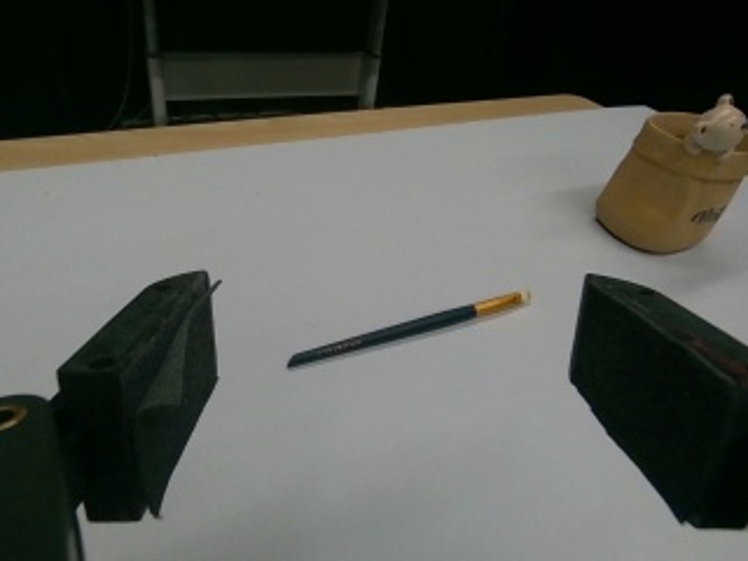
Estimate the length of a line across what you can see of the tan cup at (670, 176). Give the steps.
Actual size ≈ 7.2 cm
Opposite edges: (630, 151), (723, 209)
Size in pixels = √((723 - 630)² + (209 - 151)²) = 110 px
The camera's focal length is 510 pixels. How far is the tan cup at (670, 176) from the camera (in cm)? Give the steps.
Depth = focal length · actual size / size in pixels = 510 · 7.2 / 110 = 33.4 cm
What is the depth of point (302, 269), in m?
0.301
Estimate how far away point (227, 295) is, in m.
0.276
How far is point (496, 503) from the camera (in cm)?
20.0
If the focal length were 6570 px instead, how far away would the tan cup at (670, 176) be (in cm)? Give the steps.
Depth = focal length · actual size / size in pixels = 6570 · 7.2 / 110 = 430.0 cm
